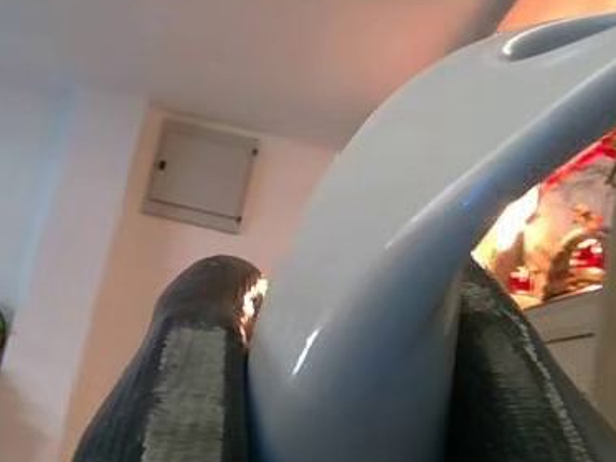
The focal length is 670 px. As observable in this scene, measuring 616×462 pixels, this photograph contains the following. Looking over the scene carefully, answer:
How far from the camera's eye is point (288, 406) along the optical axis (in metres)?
0.060

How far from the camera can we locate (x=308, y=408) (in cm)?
5.9

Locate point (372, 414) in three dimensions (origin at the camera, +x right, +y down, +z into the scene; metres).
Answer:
(0.006, 0.016, 0.059)

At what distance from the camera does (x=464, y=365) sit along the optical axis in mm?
68

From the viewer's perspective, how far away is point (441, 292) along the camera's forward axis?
0.058 metres

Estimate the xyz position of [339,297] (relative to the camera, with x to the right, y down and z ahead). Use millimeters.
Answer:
(3, 6, 59)

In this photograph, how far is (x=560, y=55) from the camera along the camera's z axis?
0.066 metres

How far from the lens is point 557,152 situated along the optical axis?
0.062m

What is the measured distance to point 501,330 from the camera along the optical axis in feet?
0.234

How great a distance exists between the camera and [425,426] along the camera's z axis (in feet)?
0.201

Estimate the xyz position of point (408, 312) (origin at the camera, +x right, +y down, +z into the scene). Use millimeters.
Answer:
(8, 7, 57)

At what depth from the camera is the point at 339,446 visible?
0.060 meters
